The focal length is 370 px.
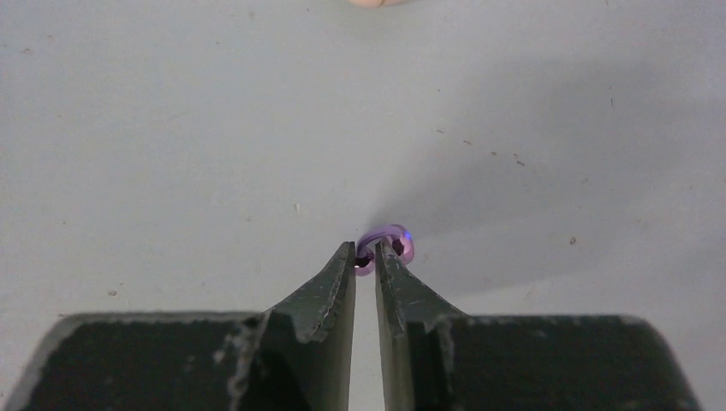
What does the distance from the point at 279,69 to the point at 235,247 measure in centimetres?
7.3

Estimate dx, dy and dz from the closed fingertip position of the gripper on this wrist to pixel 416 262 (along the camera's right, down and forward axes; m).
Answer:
(0.024, 0.009, 0.025)

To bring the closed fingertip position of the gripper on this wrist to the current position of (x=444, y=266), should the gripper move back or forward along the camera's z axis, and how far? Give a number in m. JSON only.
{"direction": "forward", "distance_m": 0.030}

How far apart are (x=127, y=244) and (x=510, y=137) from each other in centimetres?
17.1

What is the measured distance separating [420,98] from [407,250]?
6.8 cm

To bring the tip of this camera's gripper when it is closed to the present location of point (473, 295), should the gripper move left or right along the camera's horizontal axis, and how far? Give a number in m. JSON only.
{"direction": "right", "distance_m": 0.055}

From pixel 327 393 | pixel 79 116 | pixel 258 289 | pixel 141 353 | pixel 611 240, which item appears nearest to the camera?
pixel 141 353

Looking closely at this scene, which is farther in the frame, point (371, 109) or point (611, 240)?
point (611, 240)

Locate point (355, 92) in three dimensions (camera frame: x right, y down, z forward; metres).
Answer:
(-0.004, -0.047, 0.152)

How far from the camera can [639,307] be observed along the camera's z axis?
224 mm

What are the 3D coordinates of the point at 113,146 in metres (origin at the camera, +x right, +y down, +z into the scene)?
(-0.091, -0.022, 0.131)

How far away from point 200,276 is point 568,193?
18.2 cm

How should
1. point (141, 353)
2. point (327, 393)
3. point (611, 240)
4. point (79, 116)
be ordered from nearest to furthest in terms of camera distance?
point (141, 353)
point (327, 393)
point (79, 116)
point (611, 240)

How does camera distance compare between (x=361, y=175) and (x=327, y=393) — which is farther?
(x=361, y=175)

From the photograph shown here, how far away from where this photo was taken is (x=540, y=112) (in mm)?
179

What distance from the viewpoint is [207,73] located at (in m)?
0.136

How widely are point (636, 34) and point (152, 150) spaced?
0.233 meters

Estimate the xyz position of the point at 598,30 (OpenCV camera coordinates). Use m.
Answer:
(0.115, -0.087, 0.179)

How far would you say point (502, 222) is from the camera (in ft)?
0.603

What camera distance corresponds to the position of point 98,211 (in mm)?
134

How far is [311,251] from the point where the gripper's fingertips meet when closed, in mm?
25

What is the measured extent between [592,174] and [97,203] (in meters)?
0.228

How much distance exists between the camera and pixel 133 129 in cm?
13.2

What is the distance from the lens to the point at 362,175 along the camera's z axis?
159 mm

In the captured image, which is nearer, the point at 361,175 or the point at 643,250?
the point at 361,175

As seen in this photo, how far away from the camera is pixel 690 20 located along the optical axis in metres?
0.194

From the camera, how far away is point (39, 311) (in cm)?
13.4
